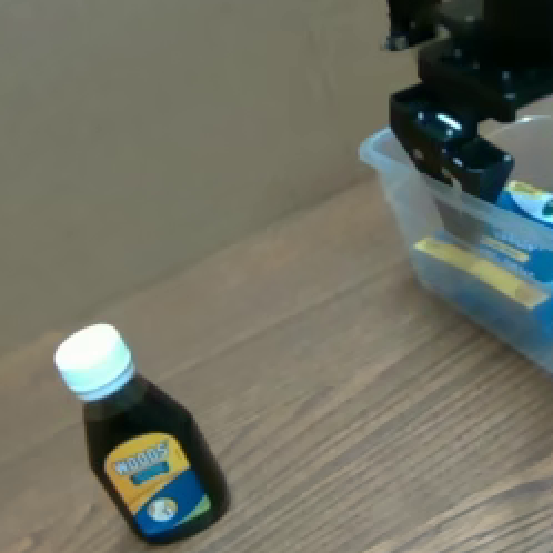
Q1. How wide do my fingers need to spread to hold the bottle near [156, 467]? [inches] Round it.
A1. Looks like 2 inches.

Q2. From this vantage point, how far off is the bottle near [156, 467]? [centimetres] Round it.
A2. Maybe 33 centimetres.

